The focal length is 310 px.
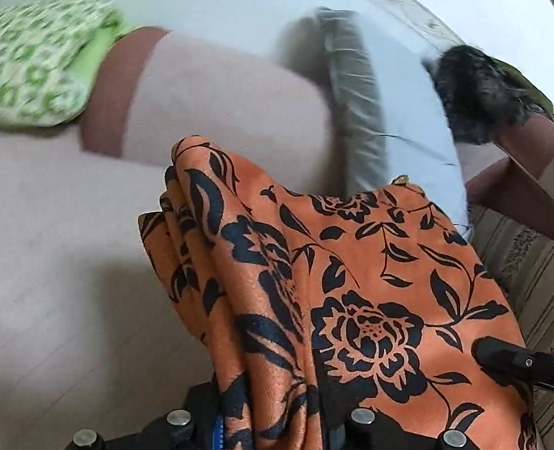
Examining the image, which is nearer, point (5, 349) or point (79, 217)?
point (5, 349)

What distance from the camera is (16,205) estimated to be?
12.06 inches

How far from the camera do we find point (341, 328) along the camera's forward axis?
15.4 centimetres

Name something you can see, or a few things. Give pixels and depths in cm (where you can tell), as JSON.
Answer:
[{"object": "grey-white pillow", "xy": [369, 99], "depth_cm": 55.1}, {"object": "orange floral cloth", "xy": [317, 260]}]

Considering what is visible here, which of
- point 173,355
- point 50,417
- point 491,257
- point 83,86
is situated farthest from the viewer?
point 491,257

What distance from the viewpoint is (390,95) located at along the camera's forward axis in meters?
0.566

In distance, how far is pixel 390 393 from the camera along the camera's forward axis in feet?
0.437

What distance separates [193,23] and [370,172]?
576 millimetres

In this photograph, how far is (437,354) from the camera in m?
0.158

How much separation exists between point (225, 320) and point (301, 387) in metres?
0.034

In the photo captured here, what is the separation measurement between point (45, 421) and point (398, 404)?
247 mm

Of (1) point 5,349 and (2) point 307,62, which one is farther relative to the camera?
(2) point 307,62

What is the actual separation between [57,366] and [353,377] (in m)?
0.232

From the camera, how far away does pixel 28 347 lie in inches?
7.40

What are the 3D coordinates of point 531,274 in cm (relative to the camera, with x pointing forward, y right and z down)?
(54.2, 60.2, 8.3)

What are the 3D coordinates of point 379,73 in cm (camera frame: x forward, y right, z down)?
(56.8, 21.1, -32.3)

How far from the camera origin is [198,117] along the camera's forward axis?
52.5 cm

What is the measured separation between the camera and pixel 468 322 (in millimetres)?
182
